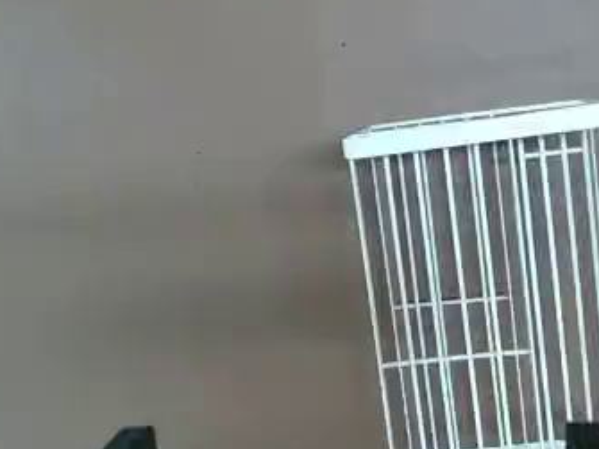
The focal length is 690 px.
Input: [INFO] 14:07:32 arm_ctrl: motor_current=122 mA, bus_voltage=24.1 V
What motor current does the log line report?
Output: 122 mA
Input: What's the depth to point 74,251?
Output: Approximately 0.646 m.
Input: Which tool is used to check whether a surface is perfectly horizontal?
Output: A spirit level
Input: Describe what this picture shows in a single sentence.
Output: A white wire rack or basket sits at the right on a plain greyish-brown surface, with dark gripper tips just visible at the bottom edge.
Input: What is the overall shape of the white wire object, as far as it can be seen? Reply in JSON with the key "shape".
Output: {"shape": "rectangular"}
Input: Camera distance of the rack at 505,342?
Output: Estimated at 0.585 m.
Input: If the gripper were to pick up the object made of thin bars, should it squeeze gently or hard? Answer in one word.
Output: Gently
